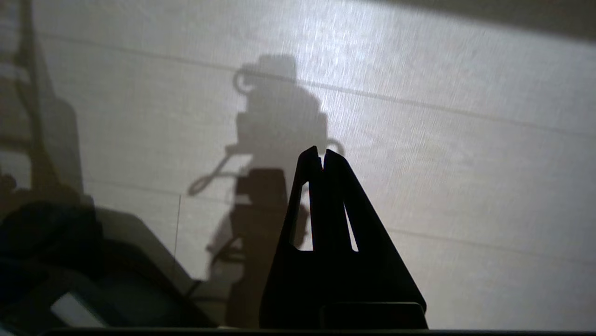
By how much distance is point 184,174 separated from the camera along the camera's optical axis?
45.3 cm

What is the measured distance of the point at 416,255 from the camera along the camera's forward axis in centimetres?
48.1

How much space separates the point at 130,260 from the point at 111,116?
0.755 feet

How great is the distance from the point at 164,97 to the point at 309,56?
0.700ft

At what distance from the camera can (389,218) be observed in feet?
1.532

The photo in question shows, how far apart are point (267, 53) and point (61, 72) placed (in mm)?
291

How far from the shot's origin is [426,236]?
0.474 m

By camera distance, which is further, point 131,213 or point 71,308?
point 131,213

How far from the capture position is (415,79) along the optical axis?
419mm

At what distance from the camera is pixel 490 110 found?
1.404 feet

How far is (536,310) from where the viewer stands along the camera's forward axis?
0.505 metres

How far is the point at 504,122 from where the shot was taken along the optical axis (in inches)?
17.00

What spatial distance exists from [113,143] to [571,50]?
660 millimetres

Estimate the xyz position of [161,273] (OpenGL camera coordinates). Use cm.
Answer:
(-22.5, -17.1, -49.1)

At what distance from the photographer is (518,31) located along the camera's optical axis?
40.2 centimetres

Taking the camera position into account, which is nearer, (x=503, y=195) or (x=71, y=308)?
(x=71, y=308)

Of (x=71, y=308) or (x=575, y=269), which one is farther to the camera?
(x=575, y=269)

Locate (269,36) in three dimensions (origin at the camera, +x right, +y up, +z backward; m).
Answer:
(-0.040, 0.179, -0.406)

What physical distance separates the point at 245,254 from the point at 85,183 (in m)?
0.267

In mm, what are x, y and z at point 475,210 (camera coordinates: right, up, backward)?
(275, -65, -464)

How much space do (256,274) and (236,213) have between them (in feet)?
0.361
